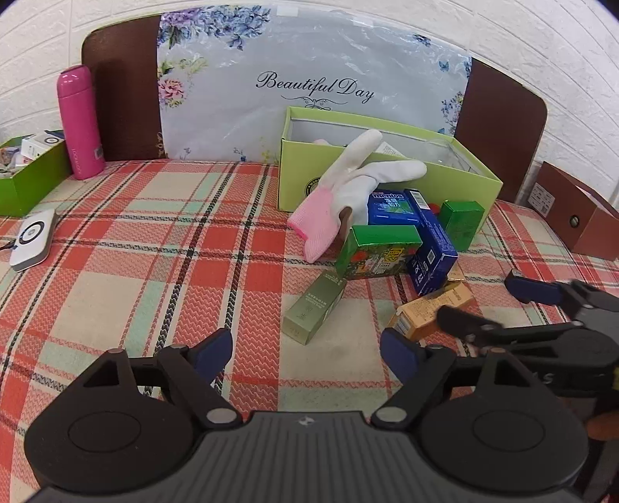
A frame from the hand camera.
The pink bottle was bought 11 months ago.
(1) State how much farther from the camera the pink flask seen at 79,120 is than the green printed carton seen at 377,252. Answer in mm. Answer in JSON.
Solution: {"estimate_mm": 72}
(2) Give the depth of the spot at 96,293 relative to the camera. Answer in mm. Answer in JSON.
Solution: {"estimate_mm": 209}
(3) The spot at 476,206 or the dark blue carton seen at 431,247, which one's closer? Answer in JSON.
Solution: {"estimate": "dark blue carton seen at 431,247"}
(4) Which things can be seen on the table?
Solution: Small cartons, larger open boxes, a bottle, a pink and white plush or cloth item, and a white device
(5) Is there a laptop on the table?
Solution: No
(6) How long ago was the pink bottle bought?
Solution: 11 months ago
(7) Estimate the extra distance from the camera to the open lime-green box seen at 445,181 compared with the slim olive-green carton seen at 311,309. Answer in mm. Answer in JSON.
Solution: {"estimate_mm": 82}
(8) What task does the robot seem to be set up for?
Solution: Sorting or packing small boxes
